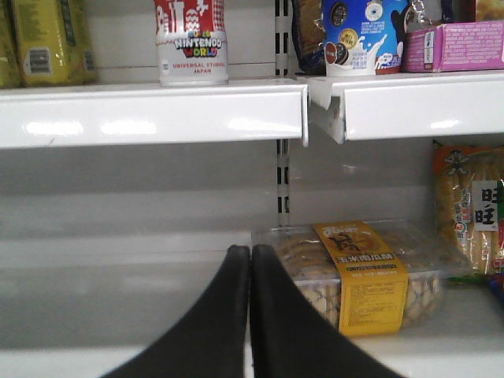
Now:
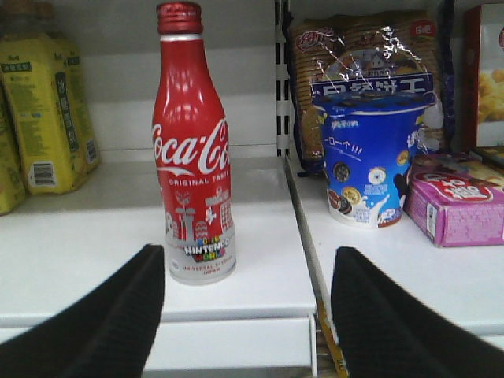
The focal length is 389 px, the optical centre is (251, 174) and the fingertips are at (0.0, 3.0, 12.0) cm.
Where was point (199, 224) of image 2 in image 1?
[190, 13]
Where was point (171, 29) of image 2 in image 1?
out of view
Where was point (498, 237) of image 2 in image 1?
[498, 58]
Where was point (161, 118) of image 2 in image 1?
out of view
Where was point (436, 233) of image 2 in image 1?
[434, 57]
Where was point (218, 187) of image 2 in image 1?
out of view
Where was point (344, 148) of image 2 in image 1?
out of view
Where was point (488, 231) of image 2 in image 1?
[487, 51]
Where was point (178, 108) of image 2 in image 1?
out of view
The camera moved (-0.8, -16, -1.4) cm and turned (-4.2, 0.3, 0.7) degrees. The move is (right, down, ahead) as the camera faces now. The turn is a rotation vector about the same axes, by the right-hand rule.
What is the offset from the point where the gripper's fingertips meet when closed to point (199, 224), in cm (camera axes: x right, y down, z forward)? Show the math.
Same point in image 1: (190, 13)
Lens distortion: small
Corrected for the turn = (190, 13) rotated by (4.2, -0.3, -0.7) degrees = (184, -21)
Shift in y = -21 - 224 = -245 px
Pixels from centre = -21 - 174 = -195 px
Depth = (focal length * move down - pixels from centre * move ahead) / shift = (389 * (-16) - (-195) * (-1.4)) / (-245) = (-6224 - 273) / (-245) = -6497 / (-245) = 26.5 cm
Right of the camera = (x - centre x) * depth / focal length = (199 - 251) * 26.5 / 389 = -3.5 cm
Down from the camera = (y - centre y) * depth / focal length = (224 - 174) * 26.5 / 389 = 3.4 cm
Offset = (right, down, depth) - fingertips = (-3.5, 3.4, 26.5) - (0.0, 3.0, 12.0) = (-3.5, 0.4, 14.5) cm
Between the fingers? no
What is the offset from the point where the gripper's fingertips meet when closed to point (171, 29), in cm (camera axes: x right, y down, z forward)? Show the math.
Same point in image 1: out of view, so can't triangulate
Depth by eye ≈ 23.5 cm
Right of the camera = (x - centre x) * depth / focal length = (171 - 251) * 23.5 / 389 = -4.8 cm
Down from the camera = (y - centre y) * depth / focal length = (29 - 174) * 23.5 / 389 = -8.8 cm
Offset = (right, down, depth) - fingertips = (-4.8, -8.8, 23.5) - (0.0, 3.0, 12.0) = (-4.8, -11.8, 11.5) cm
Between the fingers? no
